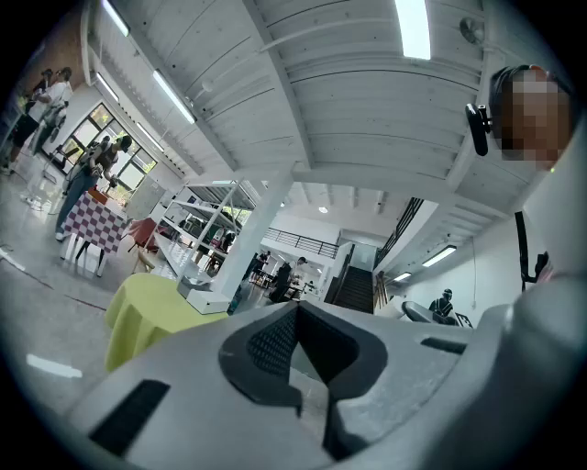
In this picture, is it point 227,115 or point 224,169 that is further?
point 224,169

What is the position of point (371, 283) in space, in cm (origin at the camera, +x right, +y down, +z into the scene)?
(337.9, 221.3, 550.6)

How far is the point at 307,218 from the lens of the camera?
918.6cm

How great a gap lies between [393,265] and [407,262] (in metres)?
0.511

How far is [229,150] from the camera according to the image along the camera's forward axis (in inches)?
105.68

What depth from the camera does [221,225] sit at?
2296mm

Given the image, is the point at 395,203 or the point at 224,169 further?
the point at 395,203

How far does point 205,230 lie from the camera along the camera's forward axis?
1469 mm

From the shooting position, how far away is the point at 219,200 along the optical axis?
8.470 feet

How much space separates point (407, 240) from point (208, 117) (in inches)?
194.29

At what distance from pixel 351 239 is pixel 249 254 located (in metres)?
7.574

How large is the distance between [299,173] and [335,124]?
975mm

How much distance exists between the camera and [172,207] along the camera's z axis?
14.767 feet

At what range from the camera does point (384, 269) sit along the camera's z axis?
4.590m

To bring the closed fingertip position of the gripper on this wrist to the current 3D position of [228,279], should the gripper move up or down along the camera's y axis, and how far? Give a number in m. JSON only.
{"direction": "down", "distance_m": 0.537}

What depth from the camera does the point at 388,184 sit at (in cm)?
169.2

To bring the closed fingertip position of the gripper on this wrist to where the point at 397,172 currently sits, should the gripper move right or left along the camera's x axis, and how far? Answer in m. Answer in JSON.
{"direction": "right", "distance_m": 1.477}

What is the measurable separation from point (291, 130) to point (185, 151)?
379.2cm

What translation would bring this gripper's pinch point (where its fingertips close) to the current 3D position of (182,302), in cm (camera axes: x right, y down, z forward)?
(-63.5, 32.8, 47.9)

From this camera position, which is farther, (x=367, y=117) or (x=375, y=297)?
(x=375, y=297)

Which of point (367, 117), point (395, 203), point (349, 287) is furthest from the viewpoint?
point (395, 203)

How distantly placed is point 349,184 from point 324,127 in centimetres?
91.6

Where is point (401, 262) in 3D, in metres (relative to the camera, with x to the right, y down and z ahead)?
(3.292, 0.895, 3.669)

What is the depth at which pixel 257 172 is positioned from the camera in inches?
106.11

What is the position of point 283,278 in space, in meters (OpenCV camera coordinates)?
(-0.262, 0.991, 2.939)

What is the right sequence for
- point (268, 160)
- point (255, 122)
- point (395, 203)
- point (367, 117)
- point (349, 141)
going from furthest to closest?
1. point (395, 203)
2. point (268, 160)
3. point (255, 122)
4. point (349, 141)
5. point (367, 117)

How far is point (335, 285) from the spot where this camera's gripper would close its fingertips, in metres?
3.453
